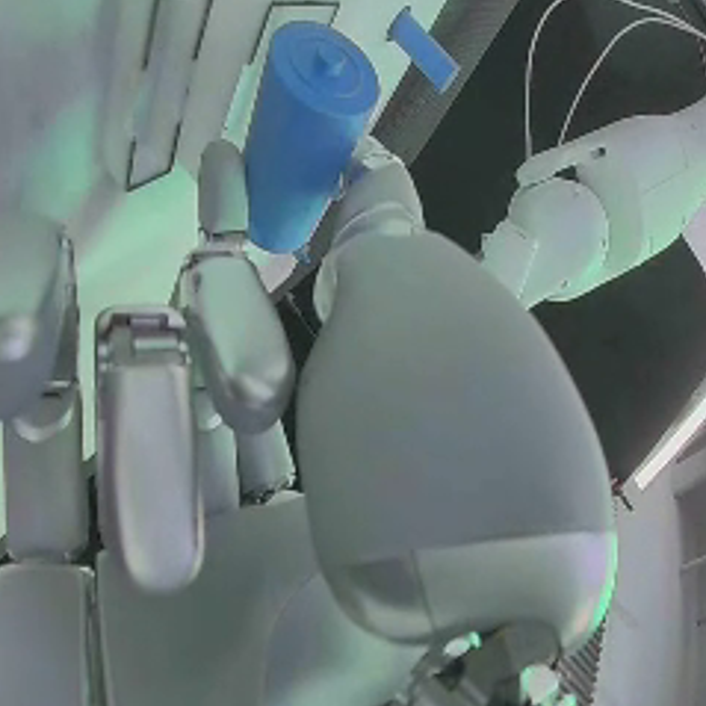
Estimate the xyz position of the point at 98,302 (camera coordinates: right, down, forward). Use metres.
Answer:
(-0.112, -0.015, 0.153)

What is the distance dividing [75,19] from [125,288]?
0.388 feet

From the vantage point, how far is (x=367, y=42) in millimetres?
188

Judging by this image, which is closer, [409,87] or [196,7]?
[196,7]

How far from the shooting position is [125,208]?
0.417 feet

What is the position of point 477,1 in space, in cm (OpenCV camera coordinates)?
(13.8, -28.2, 33.4)

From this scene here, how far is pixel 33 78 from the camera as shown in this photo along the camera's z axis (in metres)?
0.062

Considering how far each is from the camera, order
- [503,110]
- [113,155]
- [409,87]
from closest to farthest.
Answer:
[113,155] < [409,87] < [503,110]

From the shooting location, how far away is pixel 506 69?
24.79 inches

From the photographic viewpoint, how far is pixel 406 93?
0.356 meters

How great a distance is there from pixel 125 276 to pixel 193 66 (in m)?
0.097

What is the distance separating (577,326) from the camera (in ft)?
3.298

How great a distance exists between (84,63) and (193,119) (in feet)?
0.128

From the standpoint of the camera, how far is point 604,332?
99.1 cm

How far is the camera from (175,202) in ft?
0.507

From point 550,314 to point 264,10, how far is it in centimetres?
108.3

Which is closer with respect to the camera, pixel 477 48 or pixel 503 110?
pixel 477 48

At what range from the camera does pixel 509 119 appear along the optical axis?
27.19 inches

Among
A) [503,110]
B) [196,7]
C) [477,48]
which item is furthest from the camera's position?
[503,110]

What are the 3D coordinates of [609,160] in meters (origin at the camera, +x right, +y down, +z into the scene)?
(0.229, -0.123, 0.294)

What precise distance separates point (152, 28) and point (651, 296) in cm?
122.3

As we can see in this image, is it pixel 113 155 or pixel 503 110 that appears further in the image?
pixel 503 110
